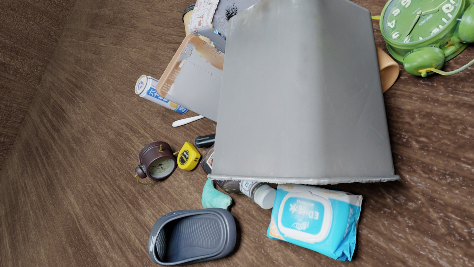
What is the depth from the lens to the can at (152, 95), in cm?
83.2
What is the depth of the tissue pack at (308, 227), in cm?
48.5
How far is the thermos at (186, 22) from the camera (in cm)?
85.0
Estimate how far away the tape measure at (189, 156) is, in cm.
76.9
